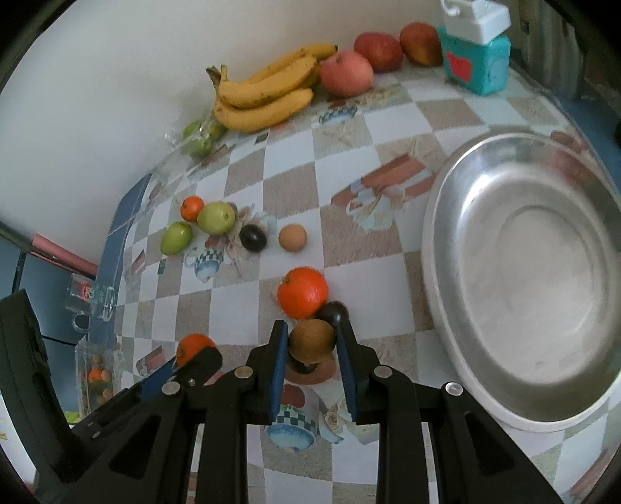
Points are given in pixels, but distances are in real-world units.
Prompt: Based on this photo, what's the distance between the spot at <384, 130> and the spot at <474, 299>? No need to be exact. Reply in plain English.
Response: The direct distance between the spot at <384, 130> and the spot at <474, 299> works out to 19 cm.

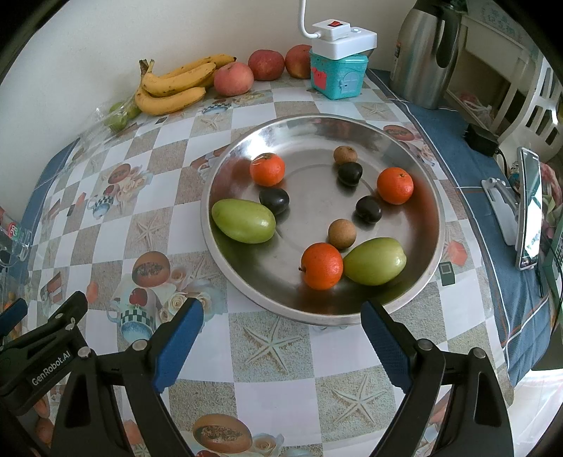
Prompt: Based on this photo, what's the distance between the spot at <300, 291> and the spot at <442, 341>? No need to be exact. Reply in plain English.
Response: The direct distance between the spot at <300, 291> and the spot at <442, 341> works out to 15 cm.

